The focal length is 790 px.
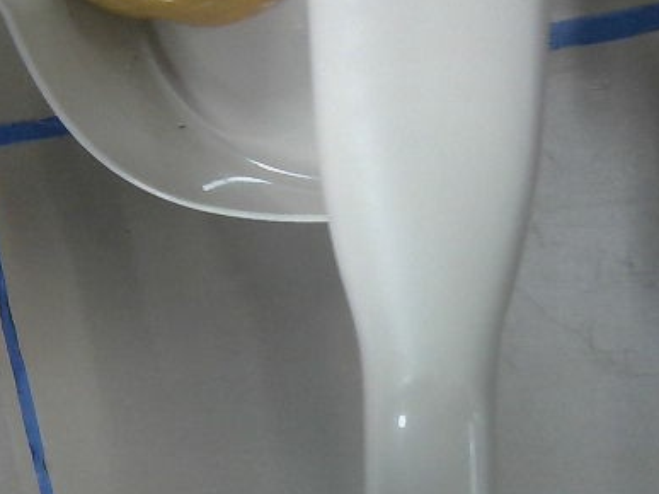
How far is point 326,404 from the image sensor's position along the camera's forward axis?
0.36m

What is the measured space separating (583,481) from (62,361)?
0.892 ft

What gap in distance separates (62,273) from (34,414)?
88 millimetres

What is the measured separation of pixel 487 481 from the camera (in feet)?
0.43

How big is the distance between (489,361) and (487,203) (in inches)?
1.07

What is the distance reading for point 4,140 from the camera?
1.353 feet

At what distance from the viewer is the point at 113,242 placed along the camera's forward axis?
0.39 m

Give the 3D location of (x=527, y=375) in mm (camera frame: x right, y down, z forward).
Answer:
(80, 52, 312)

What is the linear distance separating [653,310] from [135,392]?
255mm

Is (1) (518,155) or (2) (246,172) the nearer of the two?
(1) (518,155)

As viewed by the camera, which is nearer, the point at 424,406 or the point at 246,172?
the point at 424,406

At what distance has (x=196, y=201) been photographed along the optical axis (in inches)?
11.68

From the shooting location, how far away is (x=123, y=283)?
0.39m

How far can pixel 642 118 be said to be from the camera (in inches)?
10.89

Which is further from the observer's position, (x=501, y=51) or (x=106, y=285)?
(x=106, y=285)

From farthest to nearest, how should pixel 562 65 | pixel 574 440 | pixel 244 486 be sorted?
pixel 244 486
pixel 574 440
pixel 562 65

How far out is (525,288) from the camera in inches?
12.04

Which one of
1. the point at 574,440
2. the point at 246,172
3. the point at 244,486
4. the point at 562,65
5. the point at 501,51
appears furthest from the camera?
the point at 244,486

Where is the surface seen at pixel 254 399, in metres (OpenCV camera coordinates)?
(-0.036, 0.073, 0.373)

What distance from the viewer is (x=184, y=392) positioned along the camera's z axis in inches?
15.39

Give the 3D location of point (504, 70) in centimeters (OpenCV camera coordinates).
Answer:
(2.9, -2.9, 12.9)

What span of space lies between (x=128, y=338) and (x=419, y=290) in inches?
11.62

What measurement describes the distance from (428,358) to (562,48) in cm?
19.0
